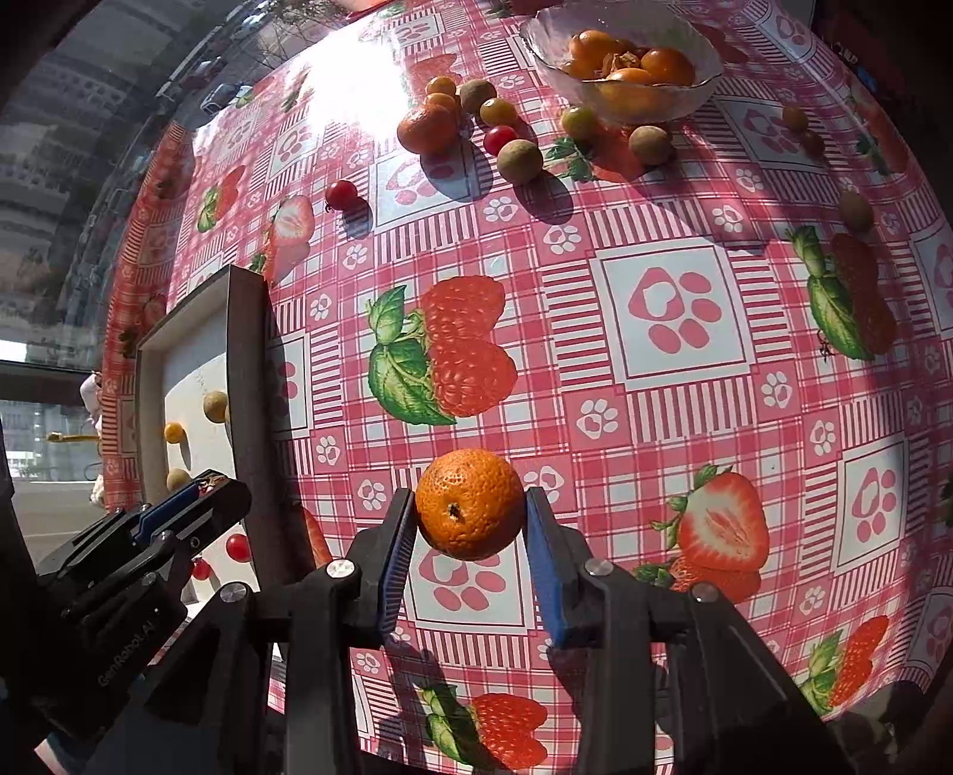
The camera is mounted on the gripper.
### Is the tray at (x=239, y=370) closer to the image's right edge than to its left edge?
no

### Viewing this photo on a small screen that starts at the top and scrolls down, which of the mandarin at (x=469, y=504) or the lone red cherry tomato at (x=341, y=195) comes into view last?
the mandarin

